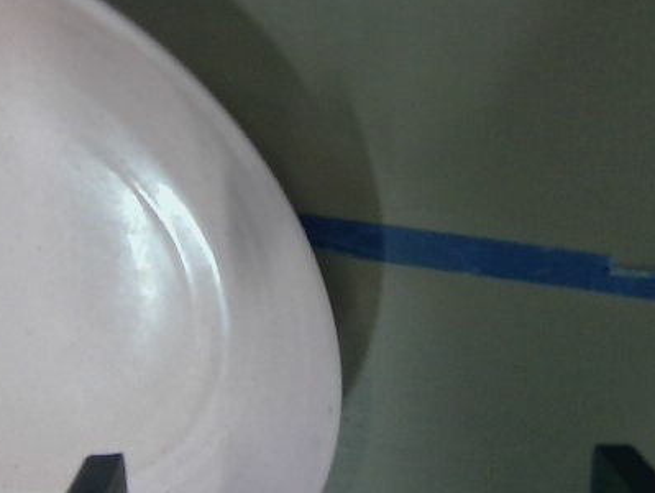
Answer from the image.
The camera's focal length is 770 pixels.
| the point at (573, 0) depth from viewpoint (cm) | 16.3 |
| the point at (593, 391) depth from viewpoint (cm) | 21.2 |
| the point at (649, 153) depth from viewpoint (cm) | 17.7 |
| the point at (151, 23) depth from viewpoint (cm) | 18.0 |
